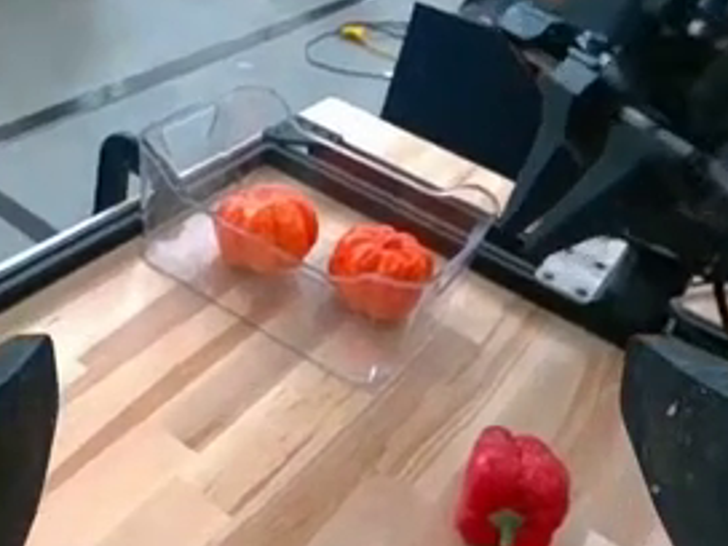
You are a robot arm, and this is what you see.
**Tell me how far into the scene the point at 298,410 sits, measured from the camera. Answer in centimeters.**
60.6 cm

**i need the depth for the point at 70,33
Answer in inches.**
116.8 in

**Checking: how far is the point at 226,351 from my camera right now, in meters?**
0.634 m

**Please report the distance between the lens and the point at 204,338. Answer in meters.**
0.639 m

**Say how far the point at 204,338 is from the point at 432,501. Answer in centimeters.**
20.0 cm

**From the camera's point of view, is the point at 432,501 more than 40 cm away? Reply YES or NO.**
YES

